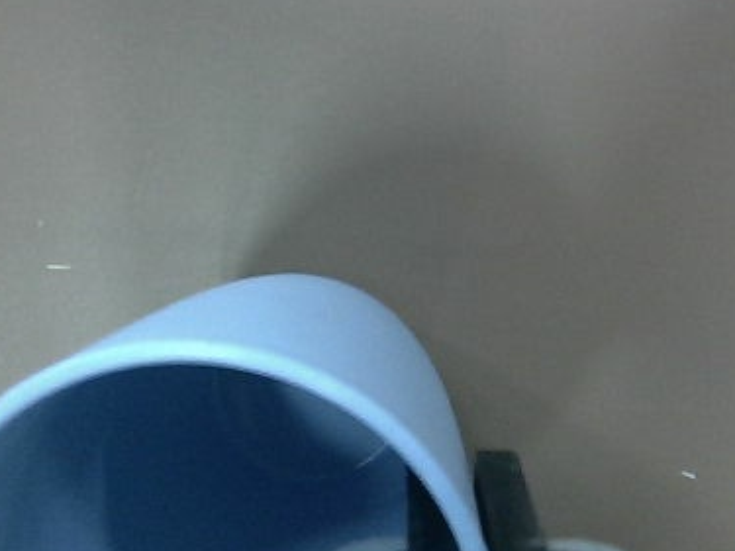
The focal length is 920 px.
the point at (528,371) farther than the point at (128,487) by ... 0.039m
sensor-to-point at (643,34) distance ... 0.205m
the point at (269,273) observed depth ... 0.225m
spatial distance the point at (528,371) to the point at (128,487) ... 0.097m
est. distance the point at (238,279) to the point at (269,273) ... 0.008m
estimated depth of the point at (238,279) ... 0.226m
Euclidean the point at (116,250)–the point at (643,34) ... 0.135m
